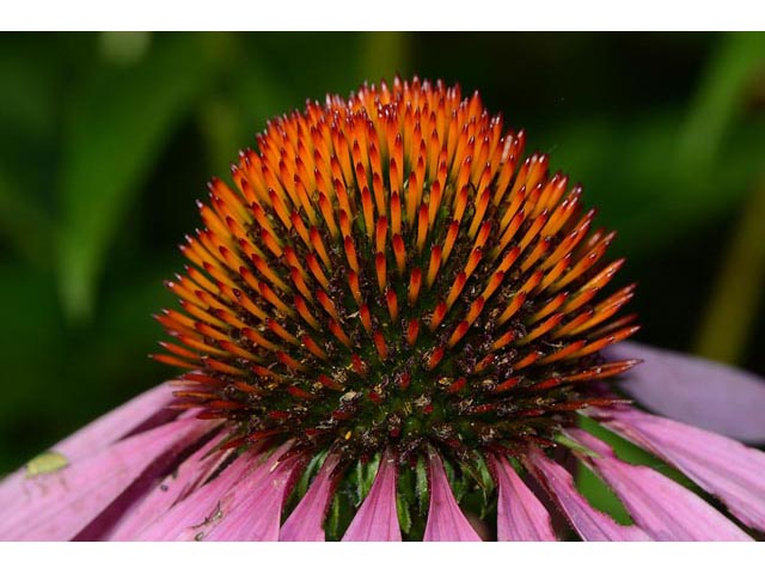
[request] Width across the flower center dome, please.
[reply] ~3.7 cm.
